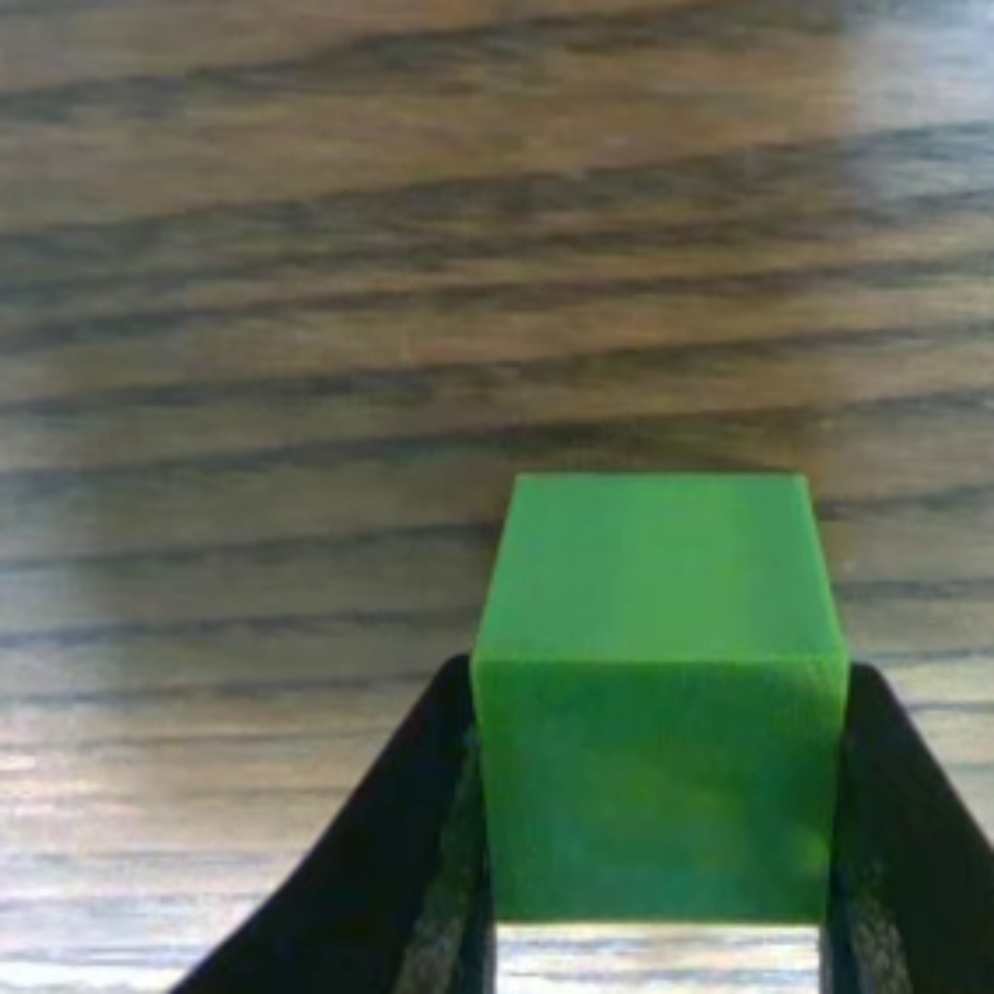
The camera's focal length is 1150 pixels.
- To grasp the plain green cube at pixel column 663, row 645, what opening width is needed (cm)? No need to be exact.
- 3 cm
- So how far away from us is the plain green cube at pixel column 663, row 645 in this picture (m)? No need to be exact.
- 0.08 m
